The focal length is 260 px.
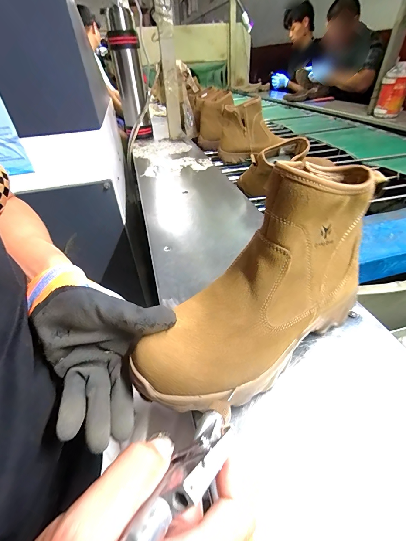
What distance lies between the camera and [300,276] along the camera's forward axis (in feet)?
0.770

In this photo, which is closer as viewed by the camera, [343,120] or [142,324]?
[142,324]

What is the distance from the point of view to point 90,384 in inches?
8.97

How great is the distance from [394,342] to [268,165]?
45.6 centimetres

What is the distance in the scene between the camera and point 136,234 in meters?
0.766

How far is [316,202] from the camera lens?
20.4 cm

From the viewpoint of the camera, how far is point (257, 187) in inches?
27.27

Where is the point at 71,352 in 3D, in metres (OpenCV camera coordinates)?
(-0.122, 0.076, 0.241)

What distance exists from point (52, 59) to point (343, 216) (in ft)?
2.056

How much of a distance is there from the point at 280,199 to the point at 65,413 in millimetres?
235

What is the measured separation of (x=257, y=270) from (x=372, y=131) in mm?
1272

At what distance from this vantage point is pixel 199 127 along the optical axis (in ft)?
3.737

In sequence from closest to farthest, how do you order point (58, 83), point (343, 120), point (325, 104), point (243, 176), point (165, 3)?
1. point (58, 83)
2. point (243, 176)
3. point (165, 3)
4. point (343, 120)
5. point (325, 104)

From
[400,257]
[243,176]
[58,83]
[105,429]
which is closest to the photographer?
[105,429]

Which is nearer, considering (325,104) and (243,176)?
(243,176)

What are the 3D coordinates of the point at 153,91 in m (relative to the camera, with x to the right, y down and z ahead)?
(-0.208, -0.757, 1.111)

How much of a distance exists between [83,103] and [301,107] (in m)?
1.616

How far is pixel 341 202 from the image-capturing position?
220 millimetres

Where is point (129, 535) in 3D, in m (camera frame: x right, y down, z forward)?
(-0.029, 0.103, 0.101)

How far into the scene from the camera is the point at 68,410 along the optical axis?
20.4 cm

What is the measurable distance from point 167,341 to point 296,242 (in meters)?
0.137

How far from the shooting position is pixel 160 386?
217mm

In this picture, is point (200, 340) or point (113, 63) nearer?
point (200, 340)
